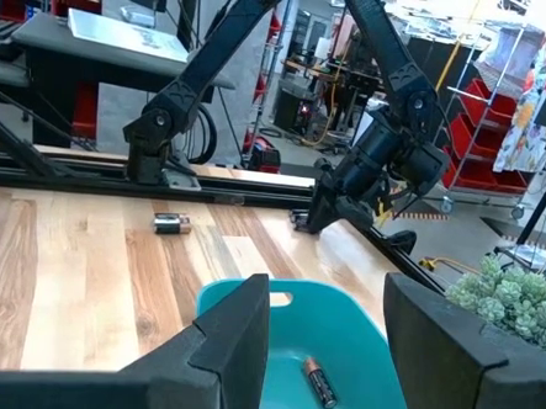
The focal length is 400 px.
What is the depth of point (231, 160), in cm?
250.0
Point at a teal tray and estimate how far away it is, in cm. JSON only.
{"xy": [323, 328], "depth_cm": 37.8}
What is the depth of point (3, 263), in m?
0.400
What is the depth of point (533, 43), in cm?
343.2
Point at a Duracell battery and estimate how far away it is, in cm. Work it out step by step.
Location: (321, 386)
Edge pixels: (307, 358), (332, 408)
Apparent size = sqrt((332 - 307)^2 + (408 - 358)^2) = 56 px
Physical size: about 5.0 cm
Depth = focal length * physical size / apparent size = 400 * 5.0 / 56 = 35.7 cm
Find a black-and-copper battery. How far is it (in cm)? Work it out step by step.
Location: (173, 223)
Edge pixels: (154, 223), (190, 223)
Apparent size = 190 - 154 = 36 px
Physical size: about 4.8 cm
Depth = focal length * physical size / apparent size = 400 * 4.8 / 36 = 53.3 cm
